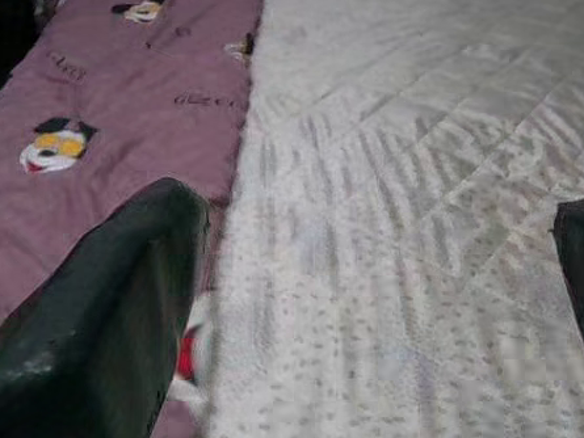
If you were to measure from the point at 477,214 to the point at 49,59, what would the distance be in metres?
0.79

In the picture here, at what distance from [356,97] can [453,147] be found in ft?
0.64

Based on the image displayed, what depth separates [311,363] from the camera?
0.50 m

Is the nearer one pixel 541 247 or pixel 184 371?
pixel 184 371

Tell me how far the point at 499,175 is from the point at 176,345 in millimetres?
637

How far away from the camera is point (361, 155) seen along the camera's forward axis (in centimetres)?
71.8

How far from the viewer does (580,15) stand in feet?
3.20

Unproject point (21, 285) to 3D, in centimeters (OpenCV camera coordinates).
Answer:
(-27.9, 6.8, 58.5)

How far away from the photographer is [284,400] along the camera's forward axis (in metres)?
0.48

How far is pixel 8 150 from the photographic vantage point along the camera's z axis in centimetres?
80.1

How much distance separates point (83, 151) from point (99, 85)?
0.18 meters

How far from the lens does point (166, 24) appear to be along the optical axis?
1.04 meters

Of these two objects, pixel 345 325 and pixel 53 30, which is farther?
pixel 53 30

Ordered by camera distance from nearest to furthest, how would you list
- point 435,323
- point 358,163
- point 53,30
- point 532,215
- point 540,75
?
point 435,323
point 532,215
point 358,163
point 540,75
point 53,30

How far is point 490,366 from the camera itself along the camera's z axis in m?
0.47

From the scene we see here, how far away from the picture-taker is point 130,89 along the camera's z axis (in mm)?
873

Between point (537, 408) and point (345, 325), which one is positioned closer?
point (537, 408)

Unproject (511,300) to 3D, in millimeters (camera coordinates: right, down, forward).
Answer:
(217, 81, 519)

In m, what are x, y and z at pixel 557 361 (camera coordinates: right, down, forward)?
(0.236, 0.127, 0.467)

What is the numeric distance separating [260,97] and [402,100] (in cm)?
22.7

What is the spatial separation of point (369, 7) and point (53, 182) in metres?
0.72

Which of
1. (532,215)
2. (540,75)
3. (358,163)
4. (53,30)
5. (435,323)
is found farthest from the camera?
(53,30)

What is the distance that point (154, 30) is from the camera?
1024 mm
